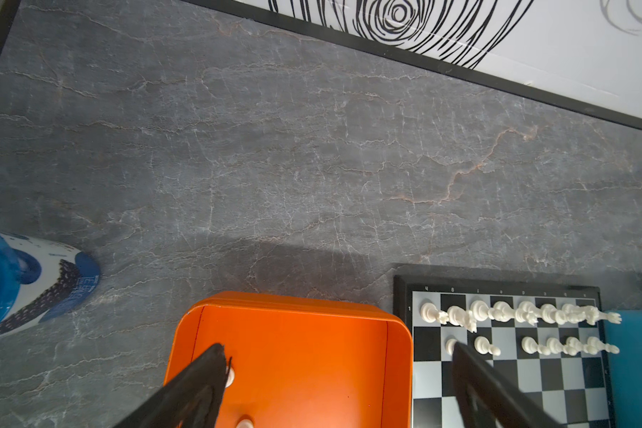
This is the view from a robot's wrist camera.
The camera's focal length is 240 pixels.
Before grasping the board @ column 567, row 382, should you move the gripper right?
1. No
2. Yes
2
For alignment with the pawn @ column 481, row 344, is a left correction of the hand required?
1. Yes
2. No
2
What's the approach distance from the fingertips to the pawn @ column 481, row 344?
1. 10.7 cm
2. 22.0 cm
1
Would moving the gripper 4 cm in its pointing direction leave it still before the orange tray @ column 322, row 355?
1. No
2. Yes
2
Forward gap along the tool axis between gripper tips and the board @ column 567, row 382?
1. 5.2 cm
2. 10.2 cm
2
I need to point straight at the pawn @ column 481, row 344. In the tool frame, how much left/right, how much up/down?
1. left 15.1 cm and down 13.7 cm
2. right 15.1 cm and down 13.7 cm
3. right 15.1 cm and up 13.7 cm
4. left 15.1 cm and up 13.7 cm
2
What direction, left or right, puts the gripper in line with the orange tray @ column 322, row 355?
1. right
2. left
2
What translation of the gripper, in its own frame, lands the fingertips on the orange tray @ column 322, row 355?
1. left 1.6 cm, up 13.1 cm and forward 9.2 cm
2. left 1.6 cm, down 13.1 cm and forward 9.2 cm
2
